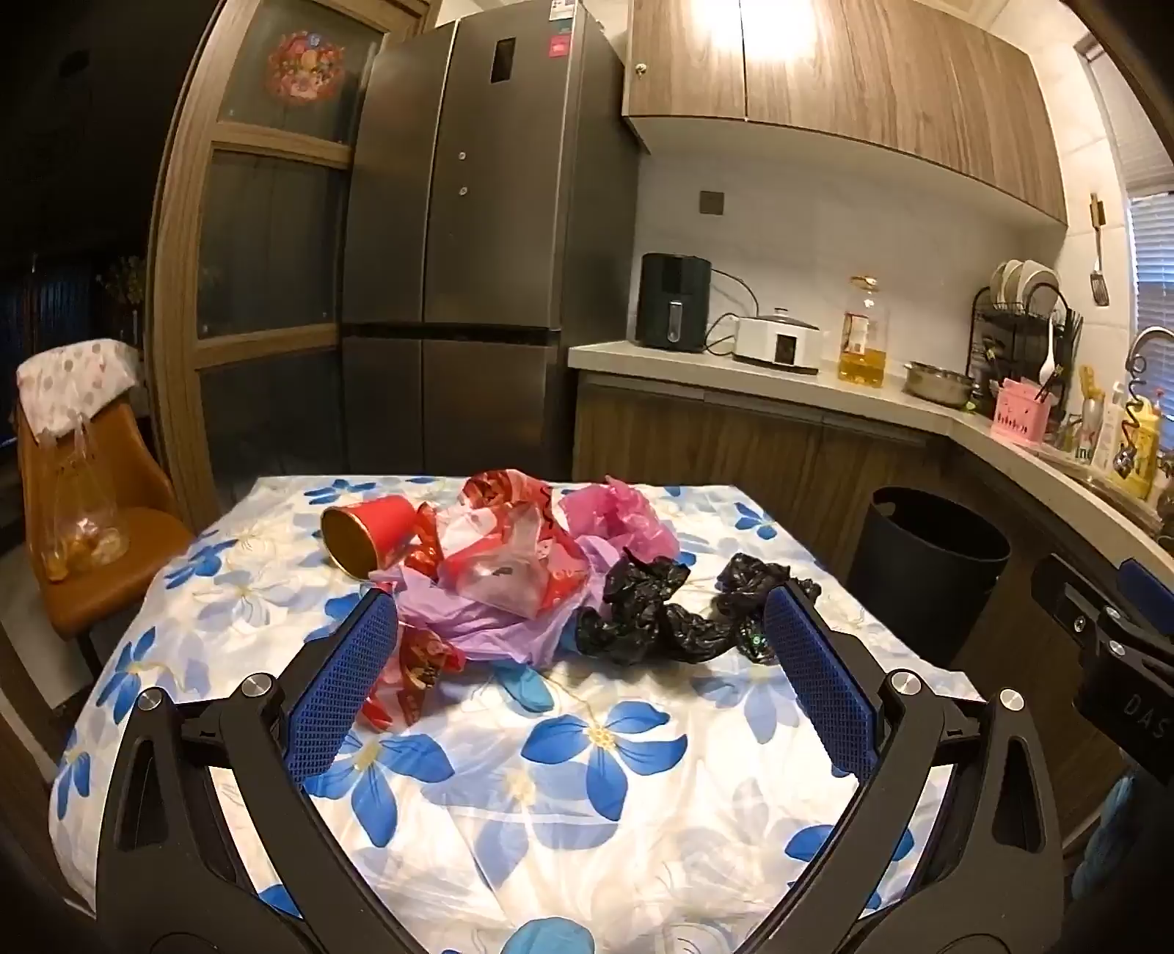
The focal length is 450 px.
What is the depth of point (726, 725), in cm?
26.3
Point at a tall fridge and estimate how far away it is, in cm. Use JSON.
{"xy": [491, 216], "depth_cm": 91.1}
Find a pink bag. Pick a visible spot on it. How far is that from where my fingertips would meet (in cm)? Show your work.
Where the fingertips would meet: pixel (581, 584), depth ~ 13.1 cm
Pink bag: pixel (613, 511), depth ~ 44.1 cm
Forward = object depth - fingertip depth = 44.1 - 13.1 = 31.0 cm
Right of the fingertips ~ 3.1 cm
Down from the fingertips ~ 0.9 cm
Distance = sqrt(forward**2 + right**2 + down**2) = sqrt(31.0**2 + 3.1**2 + 0.9**2) = 31.2 cm
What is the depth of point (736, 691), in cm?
29.0
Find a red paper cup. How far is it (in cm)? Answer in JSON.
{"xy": [365, 538], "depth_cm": 38.7}
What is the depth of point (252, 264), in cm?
88.4
